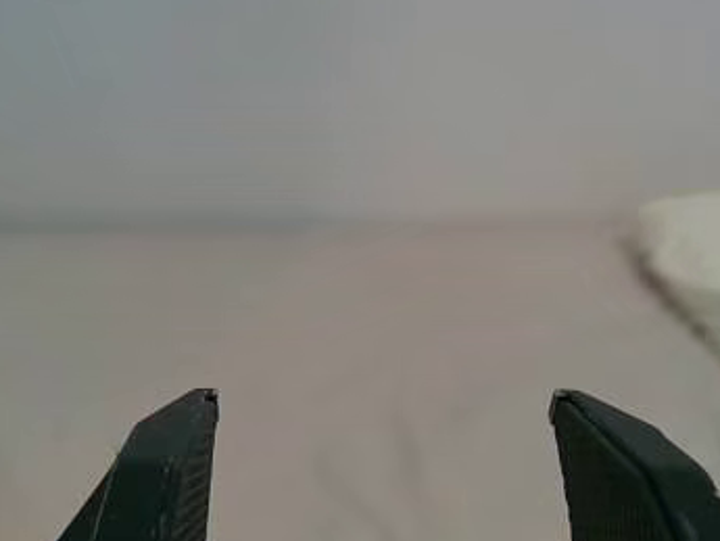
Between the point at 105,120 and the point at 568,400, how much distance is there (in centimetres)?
79.7

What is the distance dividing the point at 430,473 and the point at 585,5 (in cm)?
49.3

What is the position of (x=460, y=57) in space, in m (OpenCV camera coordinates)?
(0.096, -0.208, 0.851)

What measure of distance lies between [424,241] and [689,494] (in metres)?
0.822

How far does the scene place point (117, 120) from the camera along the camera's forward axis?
83.7 cm

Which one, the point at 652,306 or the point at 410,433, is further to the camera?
the point at 652,306

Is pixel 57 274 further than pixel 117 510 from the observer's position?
Yes

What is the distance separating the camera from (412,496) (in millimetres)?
598

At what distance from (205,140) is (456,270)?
283 millimetres

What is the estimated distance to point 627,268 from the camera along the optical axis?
88.0 centimetres

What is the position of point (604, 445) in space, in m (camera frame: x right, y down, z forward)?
(0.026, 0.019, 0.094)

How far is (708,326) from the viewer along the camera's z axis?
2.558 feet

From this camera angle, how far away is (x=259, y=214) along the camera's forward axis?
902 millimetres

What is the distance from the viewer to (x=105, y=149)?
848 mm

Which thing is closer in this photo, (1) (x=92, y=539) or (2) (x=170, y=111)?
(1) (x=92, y=539)

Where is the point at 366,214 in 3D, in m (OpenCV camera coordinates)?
(0.005, -0.060, 0.918)

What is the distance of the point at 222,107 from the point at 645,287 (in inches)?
17.81

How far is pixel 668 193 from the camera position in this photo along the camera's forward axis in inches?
37.83

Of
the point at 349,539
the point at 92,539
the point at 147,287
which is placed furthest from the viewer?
the point at 147,287

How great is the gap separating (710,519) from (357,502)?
0.527 meters

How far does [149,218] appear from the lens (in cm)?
88.8

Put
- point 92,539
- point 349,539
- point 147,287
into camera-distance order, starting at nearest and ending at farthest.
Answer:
point 92,539, point 349,539, point 147,287

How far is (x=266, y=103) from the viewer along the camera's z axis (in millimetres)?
846
